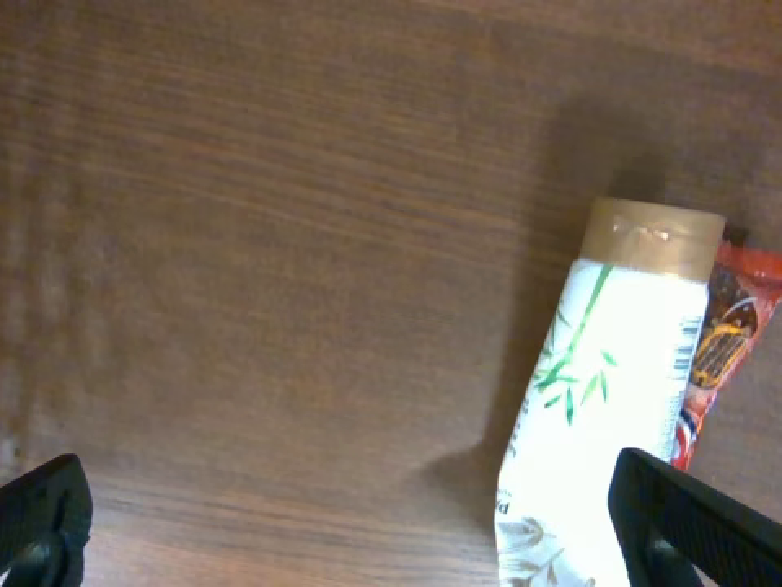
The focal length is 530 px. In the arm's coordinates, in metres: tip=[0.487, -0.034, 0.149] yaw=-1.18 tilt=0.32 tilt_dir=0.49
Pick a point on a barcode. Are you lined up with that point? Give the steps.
Barcode: at (689, 325)
Going straight down, the gripper lands at: (363, 318)
Offset right in the image ≈ 0.123 m
Offset up in the image ≈ 0.009 m
Image right, in the arm's axes = (cos(yaw), sin(yaw)) = (cos(-1.18), sin(-1.18)) = (0.381, -0.925)
Image up, in the arm's axes = (-sin(yaw), cos(yaw)) = (0.925, 0.381)
Move = offset right × image right + offset up × image up = 0.123 × (0.381, -0.925) + 0.009 × (0.925, 0.381) = (0.055, -0.110) m
Goal = tip + move = (0.487, -0.034) + (0.055, -0.110) = (0.542, -0.144) m
Distance to move = √(0.055² + (-0.110)²) = 0.123 m
Lined up (within 0.02 m)? 0.123 ≥ 0.02, so no
